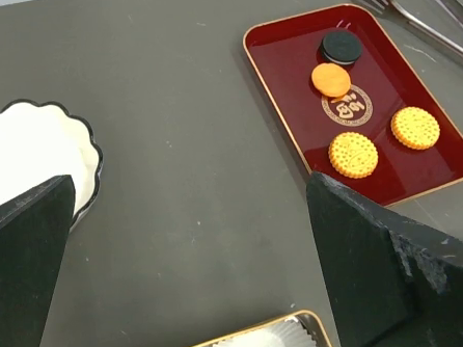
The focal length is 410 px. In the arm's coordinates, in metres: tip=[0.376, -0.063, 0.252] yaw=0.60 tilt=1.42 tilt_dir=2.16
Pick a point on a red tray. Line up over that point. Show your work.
Red tray: at (282, 46)
Where the gripper would land: (184, 296)
Offset right in the image ≈ 0.114 m
Offset up in the image ≈ 0.275 m
Image right, in the arm's axes = (cos(yaw), sin(yaw)) = (cos(0.60), sin(0.60)) = (0.825, 0.565)
Image up, in the arm's axes = (-sin(yaw), cos(yaw)) = (-0.565, 0.825)
Move = offset right × image right + offset up × image up = 0.114 × (0.825, 0.565) + 0.275 × (-0.565, 0.825) = (-0.061, 0.291) m
New position = tip + move = (0.376, -0.063) + (-0.061, 0.291) = (0.315, 0.228) m
Length of the move = √((-0.061)² + 0.291²) = 0.297 m
Lined up already (within 0.02 m)? 0.297 ≥ 0.02, so no
